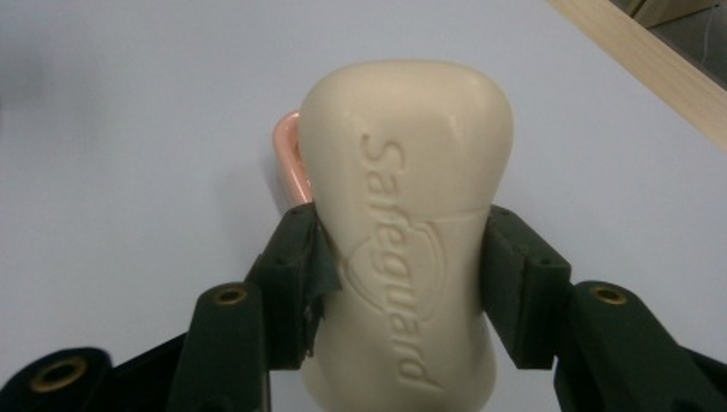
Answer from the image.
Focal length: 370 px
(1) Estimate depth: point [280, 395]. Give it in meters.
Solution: Point [280, 395] sits about 0.169 meters away.
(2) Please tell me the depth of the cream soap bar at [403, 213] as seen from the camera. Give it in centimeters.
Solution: Somewhere near 8.1 centimeters.
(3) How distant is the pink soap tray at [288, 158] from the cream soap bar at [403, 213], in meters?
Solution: Estimated: 0.126 meters.
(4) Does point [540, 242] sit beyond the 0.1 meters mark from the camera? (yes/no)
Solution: no
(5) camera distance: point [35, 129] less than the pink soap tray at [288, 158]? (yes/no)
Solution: no
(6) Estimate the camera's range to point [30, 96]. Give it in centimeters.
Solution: Depth: 24.5 centimeters.
